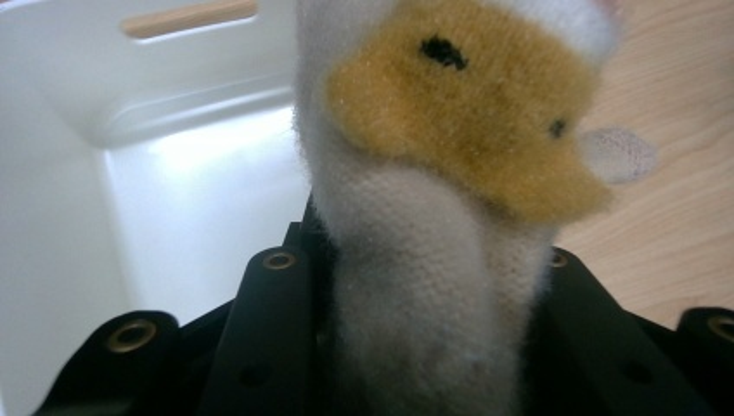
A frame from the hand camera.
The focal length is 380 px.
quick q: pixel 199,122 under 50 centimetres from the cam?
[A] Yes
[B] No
[A] Yes
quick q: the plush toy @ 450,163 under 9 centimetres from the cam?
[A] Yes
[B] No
[A] Yes
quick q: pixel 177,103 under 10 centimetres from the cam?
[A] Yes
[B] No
[B] No
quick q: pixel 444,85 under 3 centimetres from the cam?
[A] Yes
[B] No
[B] No
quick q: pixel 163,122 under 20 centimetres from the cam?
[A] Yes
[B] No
[B] No
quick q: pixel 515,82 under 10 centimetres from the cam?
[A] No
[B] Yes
[B] Yes
